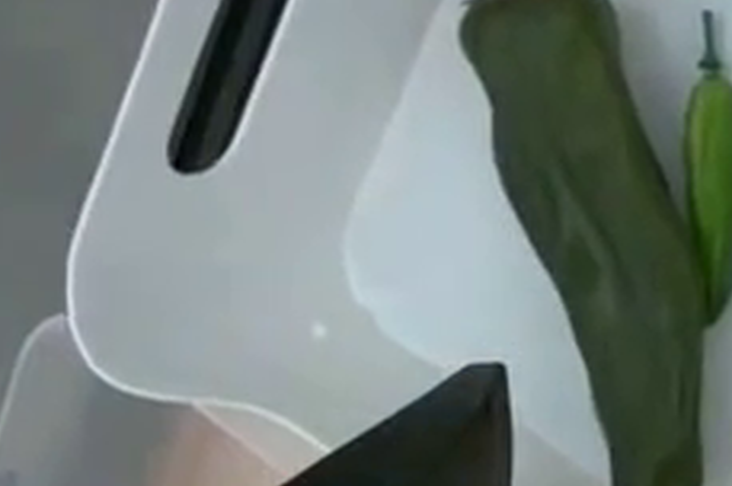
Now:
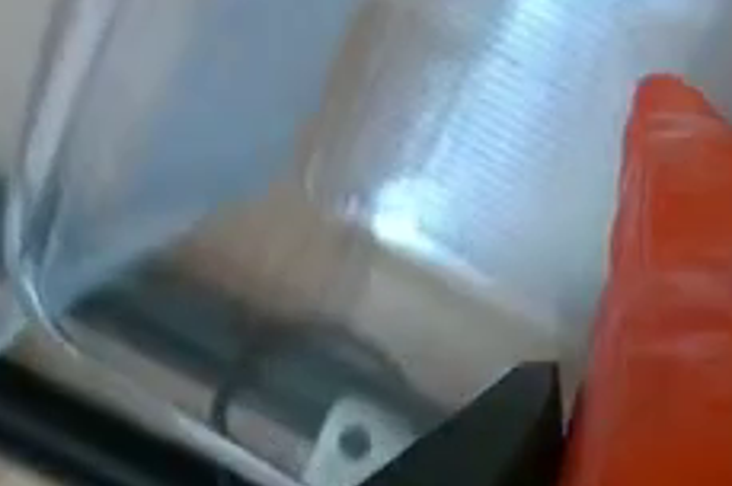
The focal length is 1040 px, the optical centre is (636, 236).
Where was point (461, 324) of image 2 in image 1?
out of view
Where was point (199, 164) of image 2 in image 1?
out of view
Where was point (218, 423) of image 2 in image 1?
out of view
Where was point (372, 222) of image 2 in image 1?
out of view
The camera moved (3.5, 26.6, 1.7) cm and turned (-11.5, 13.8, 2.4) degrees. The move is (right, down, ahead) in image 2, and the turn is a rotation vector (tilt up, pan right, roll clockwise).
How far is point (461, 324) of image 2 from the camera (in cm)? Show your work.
Same point in image 1: out of view, so can't triangulate
Depth by eye ≈ 30.8 cm
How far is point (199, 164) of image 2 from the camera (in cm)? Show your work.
Same point in image 1: out of view, so can't triangulate
Depth by eye ≈ 25.9 cm
